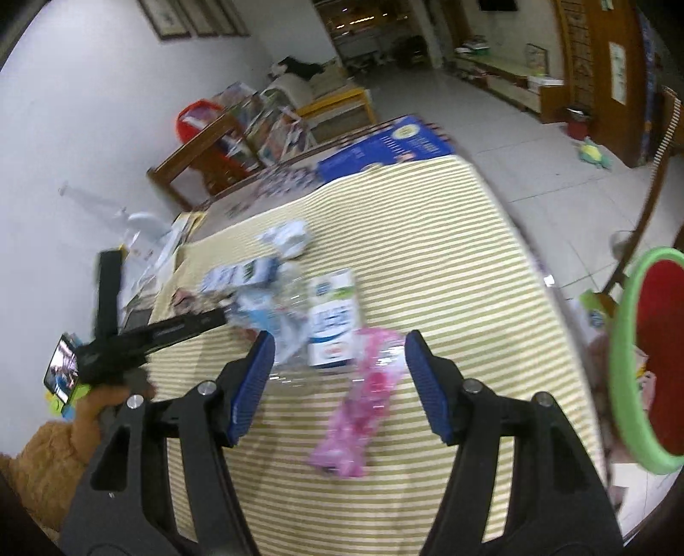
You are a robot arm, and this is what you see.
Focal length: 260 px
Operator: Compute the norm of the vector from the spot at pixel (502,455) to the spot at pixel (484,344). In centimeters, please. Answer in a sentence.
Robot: The distance of the spot at pixel (502,455) from the spot at pixel (484,344) is about 11.3 cm.
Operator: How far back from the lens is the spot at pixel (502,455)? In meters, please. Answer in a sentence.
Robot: Measured from the camera, the spot at pixel (502,455) is 0.151 m away.
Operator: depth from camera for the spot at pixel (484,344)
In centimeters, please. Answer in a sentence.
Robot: The distance from the camera to the spot at pixel (484,344) is 22.2 cm.
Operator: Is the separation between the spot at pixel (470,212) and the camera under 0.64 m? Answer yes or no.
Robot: Yes
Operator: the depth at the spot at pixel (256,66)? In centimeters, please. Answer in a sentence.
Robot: Measured from the camera, the spot at pixel (256,66) is 201.0 cm away.
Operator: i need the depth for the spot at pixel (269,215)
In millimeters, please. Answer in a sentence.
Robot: The camera sees the spot at pixel (269,215) at a depth of 517 mm.
